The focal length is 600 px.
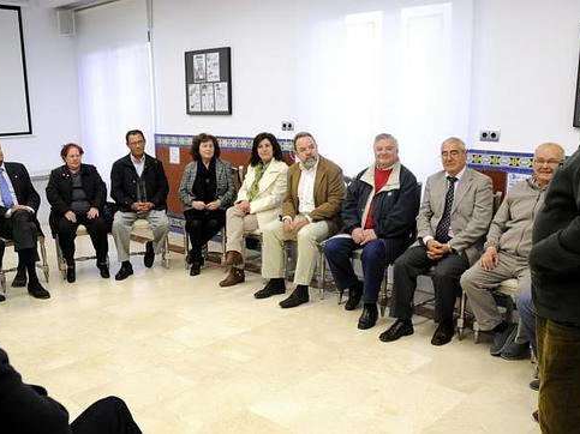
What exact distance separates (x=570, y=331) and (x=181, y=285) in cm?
353

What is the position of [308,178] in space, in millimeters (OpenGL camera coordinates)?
(137, 297, -4593)

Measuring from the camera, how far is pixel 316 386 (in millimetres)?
3045

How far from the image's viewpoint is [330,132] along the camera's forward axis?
4956 millimetres

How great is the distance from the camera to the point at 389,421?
269 cm

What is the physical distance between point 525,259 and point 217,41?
3.70m

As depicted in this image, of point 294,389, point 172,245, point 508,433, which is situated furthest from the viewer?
point 172,245

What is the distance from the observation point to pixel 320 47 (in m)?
4.92

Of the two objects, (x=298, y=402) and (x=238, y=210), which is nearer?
(x=298, y=402)

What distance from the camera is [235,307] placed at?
14.0 ft

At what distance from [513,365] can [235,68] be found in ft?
12.1

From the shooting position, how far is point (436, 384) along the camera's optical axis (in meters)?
3.05

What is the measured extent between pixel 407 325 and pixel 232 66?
3.17 m

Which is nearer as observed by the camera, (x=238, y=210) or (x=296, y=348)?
(x=296, y=348)

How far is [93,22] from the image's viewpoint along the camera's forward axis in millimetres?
7257

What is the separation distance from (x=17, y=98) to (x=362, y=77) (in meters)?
4.58

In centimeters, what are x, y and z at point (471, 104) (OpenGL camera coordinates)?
(122, 76, -407)

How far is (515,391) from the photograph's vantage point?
2960 mm

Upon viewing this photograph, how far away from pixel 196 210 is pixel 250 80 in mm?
1347

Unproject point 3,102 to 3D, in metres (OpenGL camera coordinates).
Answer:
(-3.36, 1.34, -7.07)

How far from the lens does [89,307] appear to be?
432 cm

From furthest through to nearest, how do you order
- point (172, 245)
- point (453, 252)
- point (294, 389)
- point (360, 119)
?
point (172, 245)
point (360, 119)
point (453, 252)
point (294, 389)

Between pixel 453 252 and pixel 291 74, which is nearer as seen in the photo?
pixel 453 252
